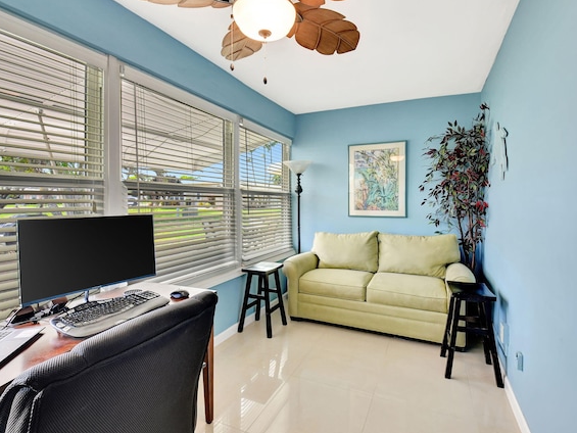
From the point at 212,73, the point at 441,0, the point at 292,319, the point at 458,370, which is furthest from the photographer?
the point at 292,319

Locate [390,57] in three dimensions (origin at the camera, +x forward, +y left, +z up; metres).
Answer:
(2.54, -0.89, 1.37)

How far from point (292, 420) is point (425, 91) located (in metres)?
3.38

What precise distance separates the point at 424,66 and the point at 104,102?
8.58ft

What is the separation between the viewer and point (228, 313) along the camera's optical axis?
2.92m

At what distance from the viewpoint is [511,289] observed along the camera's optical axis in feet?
6.42

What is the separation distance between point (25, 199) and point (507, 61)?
3163 millimetres

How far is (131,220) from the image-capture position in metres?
1.72

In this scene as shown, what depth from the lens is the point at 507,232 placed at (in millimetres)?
2093

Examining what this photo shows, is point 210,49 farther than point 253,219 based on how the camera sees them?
No

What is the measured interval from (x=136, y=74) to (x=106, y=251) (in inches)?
49.6

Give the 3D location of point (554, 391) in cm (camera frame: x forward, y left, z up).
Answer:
(126, -117, -77)

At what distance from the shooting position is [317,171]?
163 inches

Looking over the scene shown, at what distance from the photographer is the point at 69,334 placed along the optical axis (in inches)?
48.5

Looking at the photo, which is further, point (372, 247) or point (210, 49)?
point (372, 247)

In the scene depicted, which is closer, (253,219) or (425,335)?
(425,335)

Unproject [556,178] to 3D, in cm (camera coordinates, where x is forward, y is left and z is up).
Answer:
(128, -119, 17)

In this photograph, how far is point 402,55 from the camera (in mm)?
2500

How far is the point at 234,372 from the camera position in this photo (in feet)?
7.60

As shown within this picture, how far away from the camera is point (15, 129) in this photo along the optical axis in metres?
1.55

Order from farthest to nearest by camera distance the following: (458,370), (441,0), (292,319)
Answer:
1. (292,319)
2. (458,370)
3. (441,0)

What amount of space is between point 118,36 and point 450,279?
311 cm

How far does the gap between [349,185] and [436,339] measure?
6.81 ft
